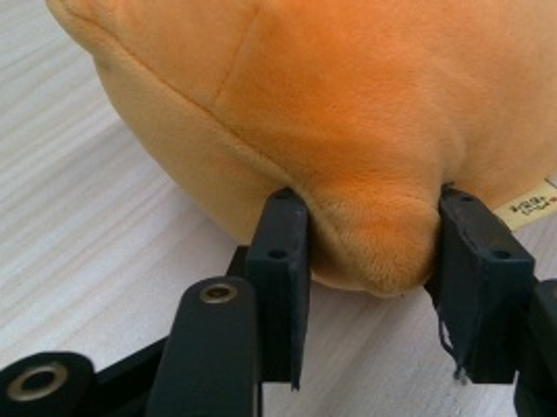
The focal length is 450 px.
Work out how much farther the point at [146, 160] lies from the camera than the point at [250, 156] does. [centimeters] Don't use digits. nine centimetres
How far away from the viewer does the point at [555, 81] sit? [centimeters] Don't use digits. eleven centimetres
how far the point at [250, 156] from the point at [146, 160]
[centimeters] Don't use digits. ten centimetres
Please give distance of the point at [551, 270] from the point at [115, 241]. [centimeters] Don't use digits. fifteen centimetres
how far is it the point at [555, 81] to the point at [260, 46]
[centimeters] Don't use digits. eight centimetres
